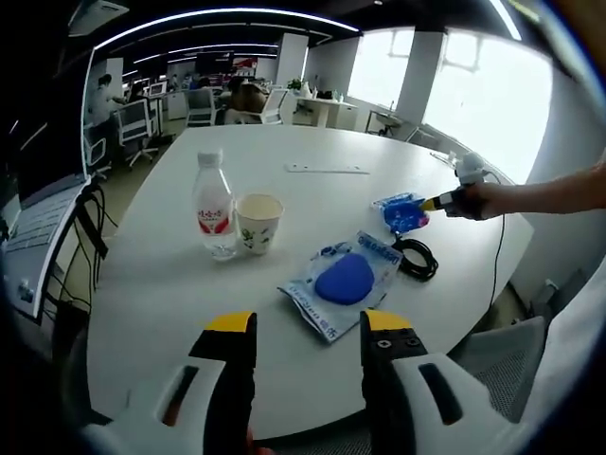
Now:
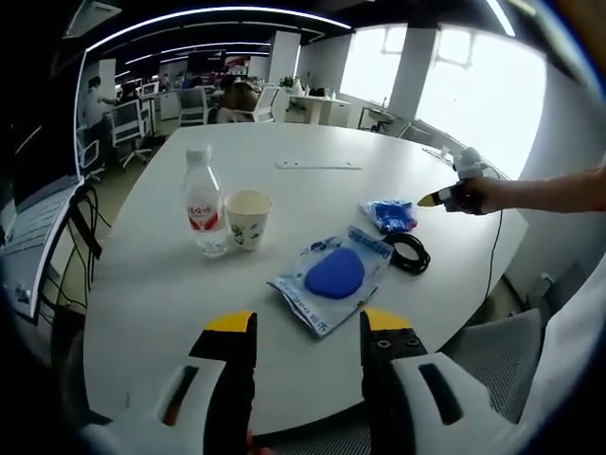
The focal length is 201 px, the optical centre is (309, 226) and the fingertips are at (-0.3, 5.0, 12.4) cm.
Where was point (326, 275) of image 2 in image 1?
[335, 280]
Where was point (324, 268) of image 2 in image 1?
[334, 274]
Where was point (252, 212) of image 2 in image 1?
[263, 217]
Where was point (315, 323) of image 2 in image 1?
[324, 329]
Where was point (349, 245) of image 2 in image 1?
[359, 251]
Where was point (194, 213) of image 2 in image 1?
[204, 217]
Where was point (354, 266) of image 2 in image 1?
[363, 272]
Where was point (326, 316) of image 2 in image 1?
[335, 321]
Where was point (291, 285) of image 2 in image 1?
[301, 291]
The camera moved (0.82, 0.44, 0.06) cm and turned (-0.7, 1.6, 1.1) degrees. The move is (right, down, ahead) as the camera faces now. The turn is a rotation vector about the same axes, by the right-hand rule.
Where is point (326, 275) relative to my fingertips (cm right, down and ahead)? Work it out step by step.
Same point in image 1: (335, 280)
Lens distortion: small
With the camera's turn undone = (335, 280) rotated by (0.7, -1.6, -1.1) degrees = (330, 277)
Disparity in x = 330 − 326 = 4 px, too small to triangulate
Depth by eye ≈ 29.8 cm
Right of the camera ≈ 2.6 cm
Down from the camera ≈ 7.5 cm
From the fingertips = (right, down, depth) − fingertips = (2.6, 7.5, 29.8) − (-0.3, 5.0, 12.4) = (2.9, 2.5, 17.4) cm
Would the fingertips close on that exact spot? no
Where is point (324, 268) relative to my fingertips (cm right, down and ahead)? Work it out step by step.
Same point in image 1: (334, 274)
Lens distortion: small
With the camera's turn undone = (334, 274) rotated by (0.7, -1.6, -1.1) degrees = (329, 271)
Disparity in x = 329 − 324 = 5 px, too small to triangulate
Depth by eye ≈ 30.7 cm
Right of the camera ≈ 2.4 cm
Down from the camera ≈ 6.6 cm
From the fingertips = (right, down, depth) − fingertips = (2.4, 6.6, 30.7) − (-0.3, 5.0, 12.4) = (2.7, 1.6, 18.3) cm
Would the fingertips close on that exact spot? no
